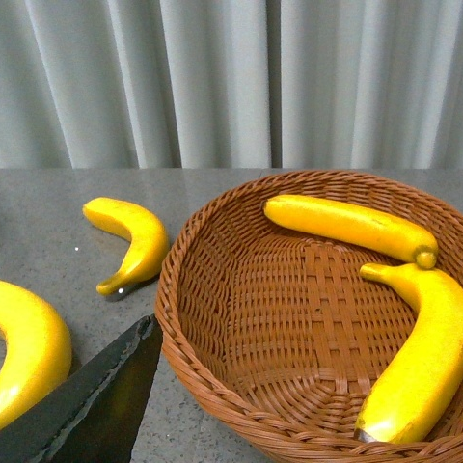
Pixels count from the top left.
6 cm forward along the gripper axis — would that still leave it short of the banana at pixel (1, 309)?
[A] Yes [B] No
A
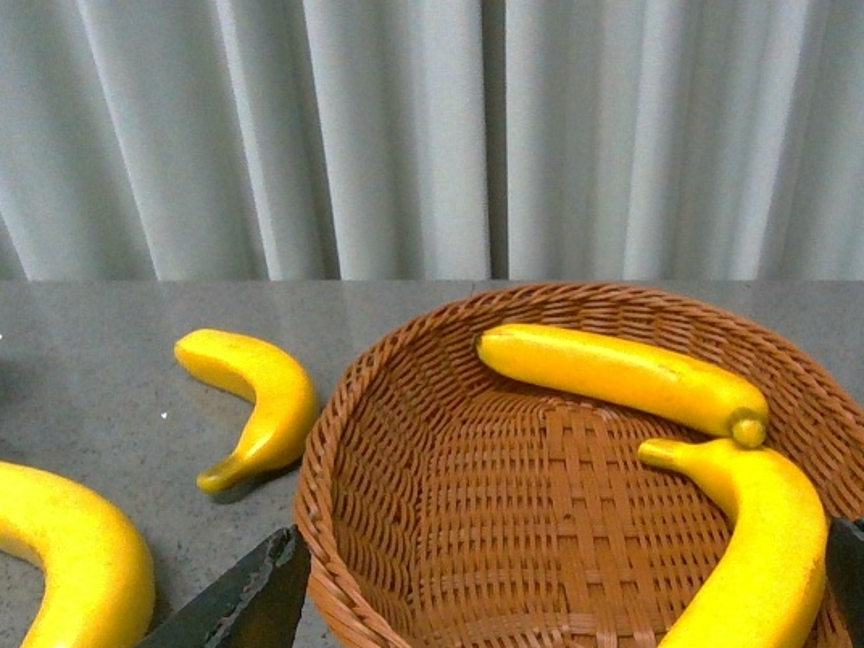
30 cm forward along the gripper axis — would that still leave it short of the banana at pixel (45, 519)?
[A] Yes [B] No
B
